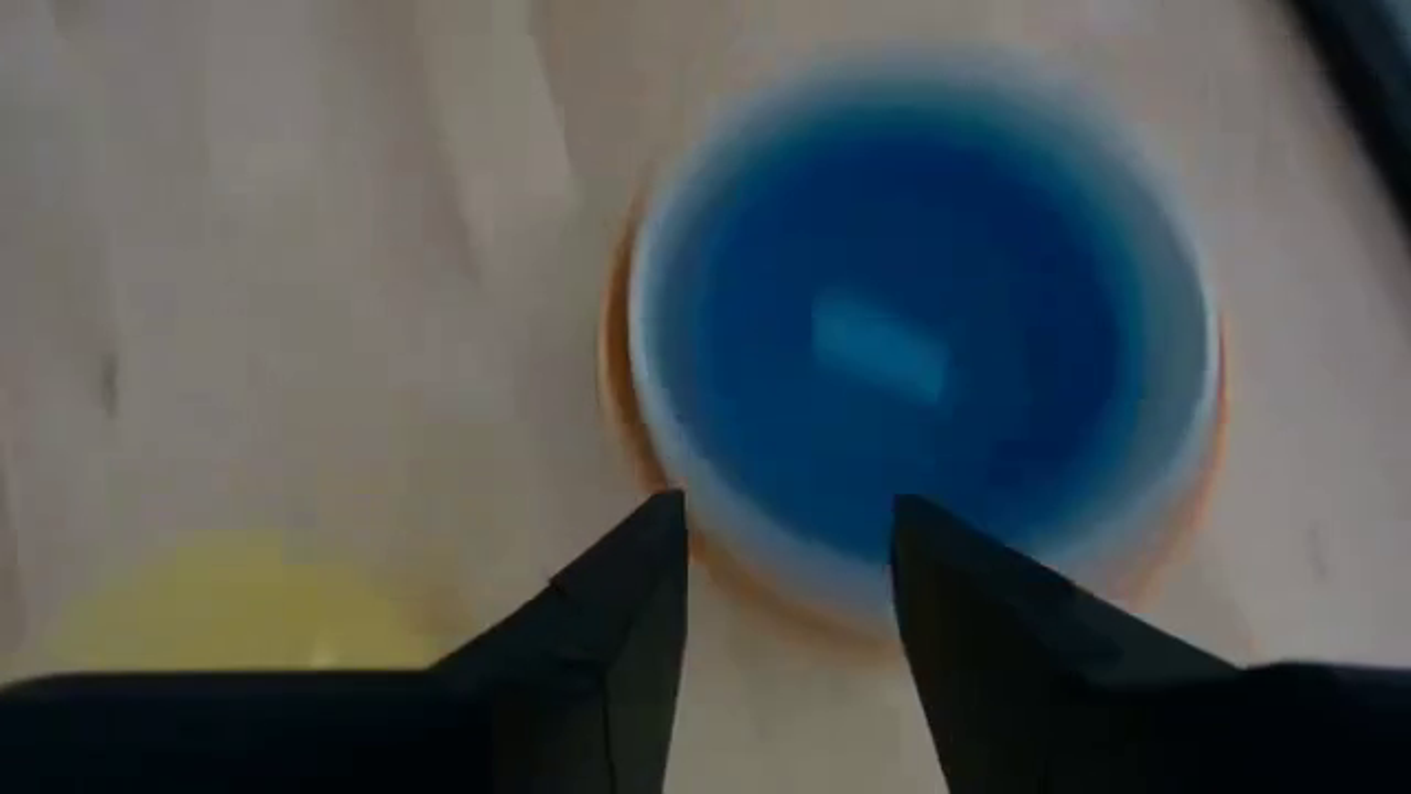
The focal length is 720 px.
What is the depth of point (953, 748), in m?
0.081
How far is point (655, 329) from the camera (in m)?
0.199
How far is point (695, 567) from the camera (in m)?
0.253
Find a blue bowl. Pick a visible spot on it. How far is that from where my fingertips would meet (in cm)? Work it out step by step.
Where the fingertips would meet: at (777, 521), depth ≈ 10.9 cm
Blue bowl: at (922, 318), depth ≈ 24.0 cm
Forward = object depth − fingertip depth = 24.0 − 10.9 = 13.1 cm
Right of the fingertips ≈ 6.1 cm
Down from the fingertips ≈ -4.6 cm
Straight-line distance = √(forward² + right² + down²) = √(13.1² + 6.1² + (-4.6)²) = 15.2 cm
